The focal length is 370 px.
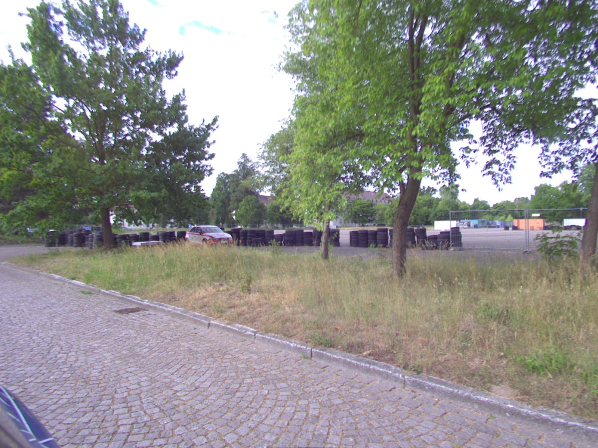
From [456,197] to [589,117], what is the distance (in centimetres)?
314

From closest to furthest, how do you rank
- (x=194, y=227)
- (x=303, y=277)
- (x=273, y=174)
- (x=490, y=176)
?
(x=303, y=277) < (x=490, y=176) < (x=273, y=174) < (x=194, y=227)

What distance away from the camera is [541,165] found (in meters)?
7.60

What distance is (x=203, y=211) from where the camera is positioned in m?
22.1

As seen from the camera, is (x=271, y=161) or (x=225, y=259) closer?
(x=225, y=259)

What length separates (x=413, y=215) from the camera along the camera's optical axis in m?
7.56

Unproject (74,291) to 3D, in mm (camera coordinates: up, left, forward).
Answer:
(-1668, 5708, 9693)

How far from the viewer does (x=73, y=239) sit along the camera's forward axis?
27390 millimetres

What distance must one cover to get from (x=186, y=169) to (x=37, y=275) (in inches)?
318

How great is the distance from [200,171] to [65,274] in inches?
334

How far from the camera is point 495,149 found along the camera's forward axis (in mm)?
8345

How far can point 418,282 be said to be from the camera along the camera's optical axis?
23.5 ft

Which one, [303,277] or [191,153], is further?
[191,153]

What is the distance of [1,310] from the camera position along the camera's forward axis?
741cm

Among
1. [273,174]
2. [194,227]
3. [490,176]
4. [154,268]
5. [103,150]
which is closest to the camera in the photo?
[490,176]

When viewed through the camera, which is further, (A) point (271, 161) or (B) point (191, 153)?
(B) point (191, 153)

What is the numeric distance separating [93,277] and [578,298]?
10707 mm

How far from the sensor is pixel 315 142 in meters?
6.62

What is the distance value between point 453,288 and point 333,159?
129 inches

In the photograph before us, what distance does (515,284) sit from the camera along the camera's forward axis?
6.39m

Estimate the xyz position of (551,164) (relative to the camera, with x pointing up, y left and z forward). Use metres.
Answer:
(1.18, -5.19, 7.48)

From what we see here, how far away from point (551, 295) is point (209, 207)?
18564 mm

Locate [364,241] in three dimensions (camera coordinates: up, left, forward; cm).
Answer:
(-100, -393, 2204)
